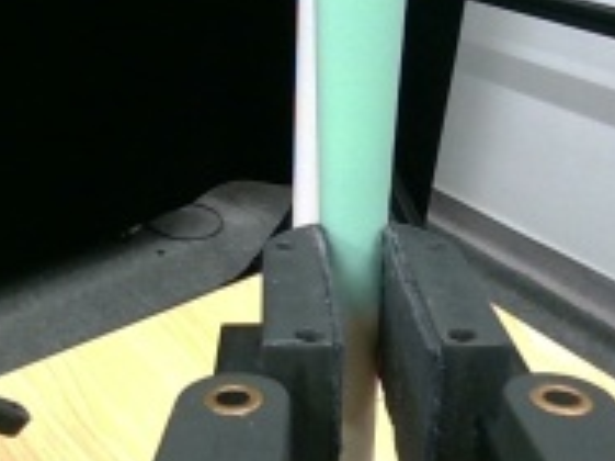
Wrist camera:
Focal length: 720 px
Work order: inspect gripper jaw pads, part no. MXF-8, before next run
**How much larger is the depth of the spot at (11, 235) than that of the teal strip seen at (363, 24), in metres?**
1.42 m

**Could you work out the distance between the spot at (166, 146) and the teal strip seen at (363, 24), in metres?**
1.60 m

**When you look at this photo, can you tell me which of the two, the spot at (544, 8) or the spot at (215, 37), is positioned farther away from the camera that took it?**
the spot at (215, 37)

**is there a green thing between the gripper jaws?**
Yes, a pale green upright piece is between the jaws.

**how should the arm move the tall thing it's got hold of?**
Slowly, keeping it upright

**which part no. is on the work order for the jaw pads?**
The part number is MXF-8.

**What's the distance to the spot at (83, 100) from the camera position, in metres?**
1.47 m

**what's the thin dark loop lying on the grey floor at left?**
A thin cable or cord

